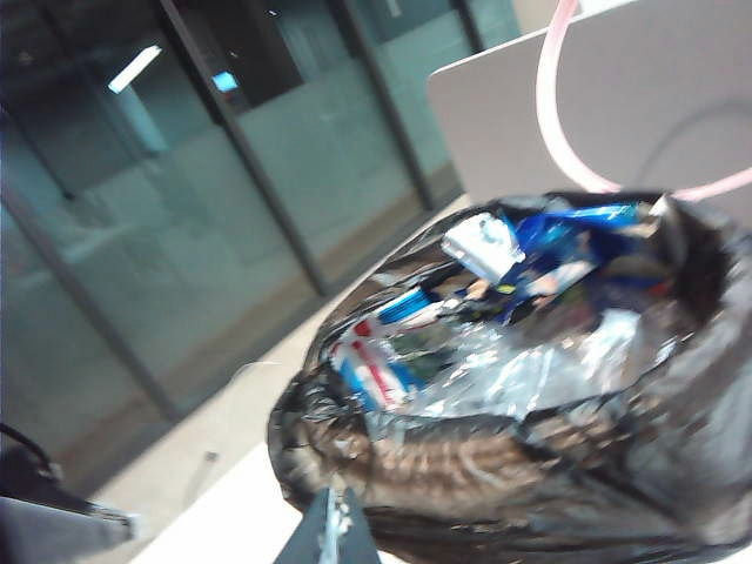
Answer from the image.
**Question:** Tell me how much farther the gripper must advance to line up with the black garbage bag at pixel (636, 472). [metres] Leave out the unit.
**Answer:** 0.070

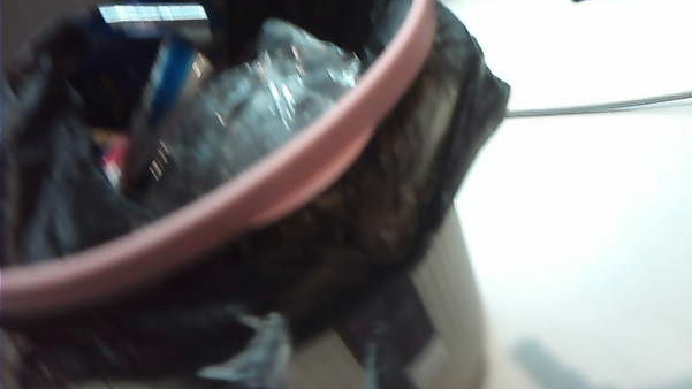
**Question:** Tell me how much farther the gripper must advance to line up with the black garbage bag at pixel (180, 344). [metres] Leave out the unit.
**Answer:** 0.042

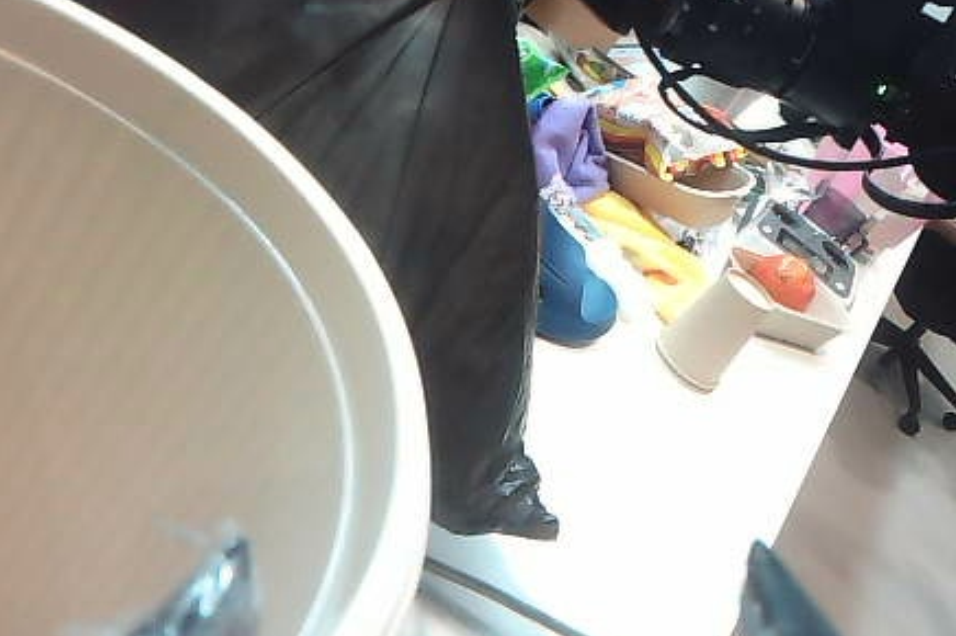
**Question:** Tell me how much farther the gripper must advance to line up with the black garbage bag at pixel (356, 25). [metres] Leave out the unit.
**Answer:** 0.375

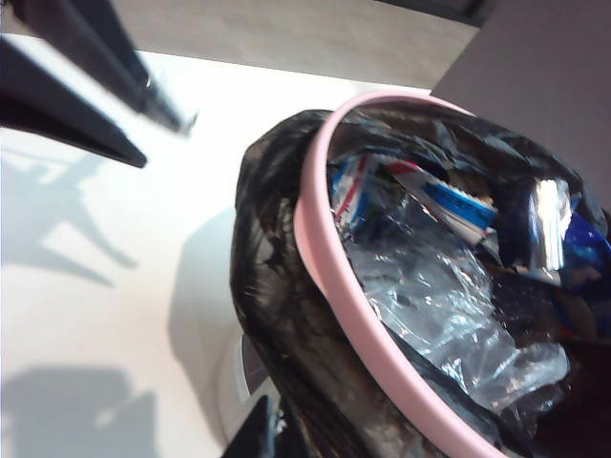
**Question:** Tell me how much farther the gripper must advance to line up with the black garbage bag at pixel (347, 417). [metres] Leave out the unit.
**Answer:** 0.042

